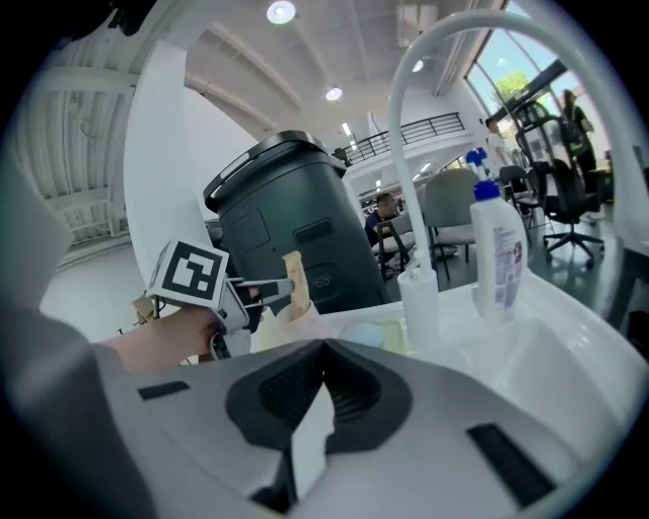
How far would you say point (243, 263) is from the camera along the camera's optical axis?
1.798ft

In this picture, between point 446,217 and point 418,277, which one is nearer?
point 418,277

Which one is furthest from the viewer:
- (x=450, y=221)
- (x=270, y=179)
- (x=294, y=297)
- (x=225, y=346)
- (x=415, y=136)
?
(x=415, y=136)

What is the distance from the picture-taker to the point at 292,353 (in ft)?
0.262

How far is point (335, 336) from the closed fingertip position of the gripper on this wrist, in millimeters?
210

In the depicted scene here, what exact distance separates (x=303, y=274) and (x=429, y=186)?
0.780 m

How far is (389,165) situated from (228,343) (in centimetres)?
586.1

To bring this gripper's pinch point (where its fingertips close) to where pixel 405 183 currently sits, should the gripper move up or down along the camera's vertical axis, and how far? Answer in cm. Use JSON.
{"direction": "up", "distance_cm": 14.8}

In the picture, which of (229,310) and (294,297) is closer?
(229,310)

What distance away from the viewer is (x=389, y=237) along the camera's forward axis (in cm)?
114.6

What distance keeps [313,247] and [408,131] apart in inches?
245.47

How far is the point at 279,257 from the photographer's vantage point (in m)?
0.501

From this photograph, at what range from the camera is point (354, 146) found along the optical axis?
473.4 centimetres

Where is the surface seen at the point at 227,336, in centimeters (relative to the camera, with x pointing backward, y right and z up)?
(-15.1, -11.6, -8.9)

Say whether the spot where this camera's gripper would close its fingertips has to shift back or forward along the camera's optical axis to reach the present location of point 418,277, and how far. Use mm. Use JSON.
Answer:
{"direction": "forward", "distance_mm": 86}

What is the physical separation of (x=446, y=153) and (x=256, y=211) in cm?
648.3

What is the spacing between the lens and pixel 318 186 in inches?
17.77

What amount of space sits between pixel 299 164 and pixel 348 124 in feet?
18.533

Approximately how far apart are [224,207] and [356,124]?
227.04 inches

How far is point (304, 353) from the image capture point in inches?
3.27

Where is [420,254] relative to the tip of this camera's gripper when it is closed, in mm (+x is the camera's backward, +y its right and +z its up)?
(-79, 132, 61)

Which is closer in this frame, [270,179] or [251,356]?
[251,356]

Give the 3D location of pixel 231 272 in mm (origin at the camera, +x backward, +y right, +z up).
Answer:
(-601, -410, -50)

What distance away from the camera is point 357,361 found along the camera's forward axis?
7.1cm

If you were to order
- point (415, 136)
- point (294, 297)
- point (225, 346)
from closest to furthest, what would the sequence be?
point (225, 346), point (294, 297), point (415, 136)

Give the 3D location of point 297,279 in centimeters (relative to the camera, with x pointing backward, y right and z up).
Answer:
(-29.7, -5.7, -3.7)

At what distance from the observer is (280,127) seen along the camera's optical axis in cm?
420.5
